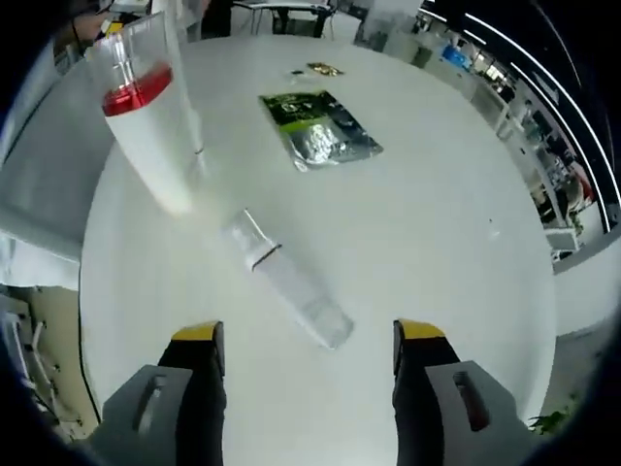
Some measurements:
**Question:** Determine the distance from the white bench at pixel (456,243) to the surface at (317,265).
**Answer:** about 7.6 inches

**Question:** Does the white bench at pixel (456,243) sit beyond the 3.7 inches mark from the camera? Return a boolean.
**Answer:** true

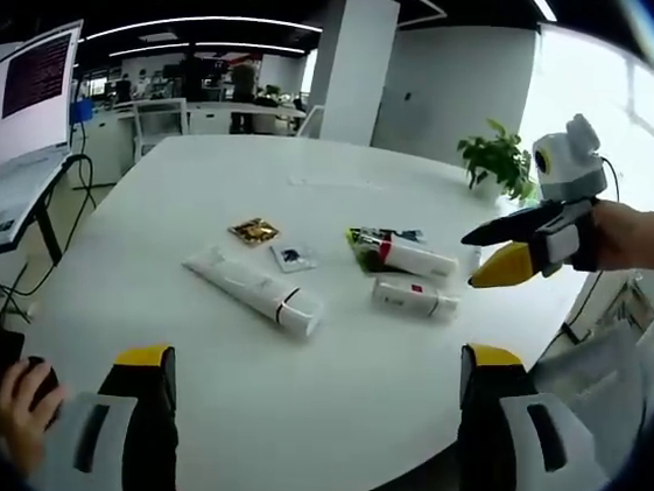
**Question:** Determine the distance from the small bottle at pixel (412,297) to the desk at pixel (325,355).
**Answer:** about 5.1 inches

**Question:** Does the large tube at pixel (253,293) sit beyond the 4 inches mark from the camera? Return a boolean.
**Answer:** true

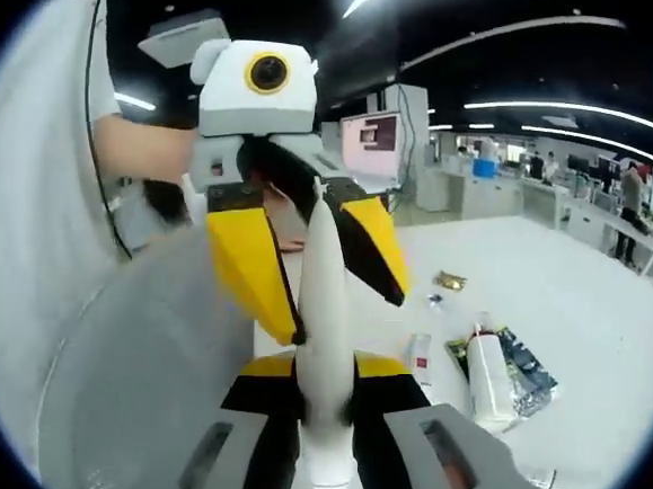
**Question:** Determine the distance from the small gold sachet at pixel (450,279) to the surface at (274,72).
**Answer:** about 18.1 inches

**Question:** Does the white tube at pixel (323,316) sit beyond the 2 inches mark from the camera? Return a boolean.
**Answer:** true

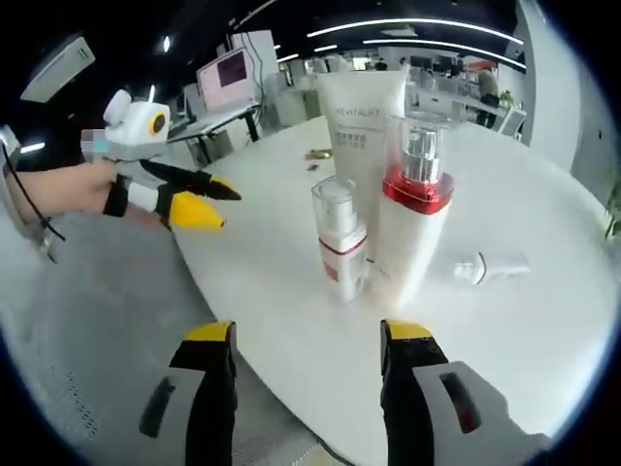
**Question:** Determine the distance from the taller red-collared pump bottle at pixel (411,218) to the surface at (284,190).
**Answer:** about 11.7 inches

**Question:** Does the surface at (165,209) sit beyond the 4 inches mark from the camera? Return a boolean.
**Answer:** true

